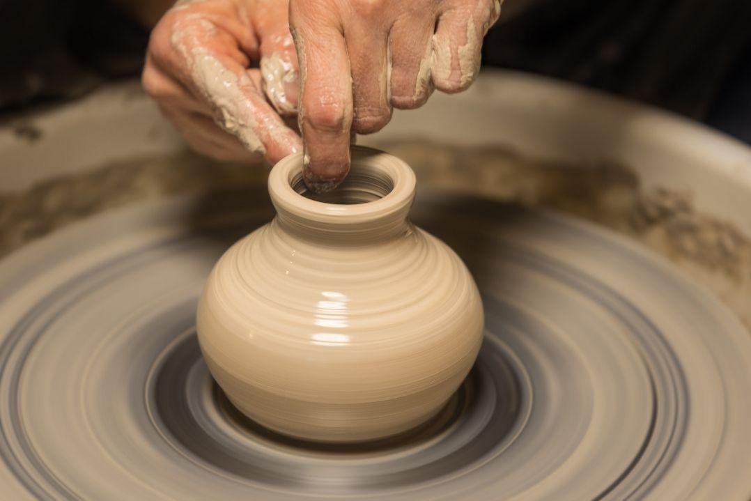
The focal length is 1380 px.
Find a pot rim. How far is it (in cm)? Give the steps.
Position in the image: (345, 210)
Endpoints: (269, 194), (415, 186)
Span in pixels = sqrt((415 - 269)^2 + (194 - 186)^2) = 146 px
True span: about 5.7 cm
Distance = focal length * true span / span in pixels = 1380 * 5.7 / 146 = 53.9 cm
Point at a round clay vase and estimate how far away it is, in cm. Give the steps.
Position in the image: (339, 309)
Endpoints: (283, 433), (407, 166)
Span in pixels = sqrt((407 - 283)^2 + (433 - 166)^2) = 294 px
True span: about 11.5 cm
Distance = focal length * true span / span in pixels = 1380 * 11.5 / 294 = 54.0 cm
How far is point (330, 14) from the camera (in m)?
0.532
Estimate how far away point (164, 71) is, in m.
0.624
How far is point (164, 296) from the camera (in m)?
0.664
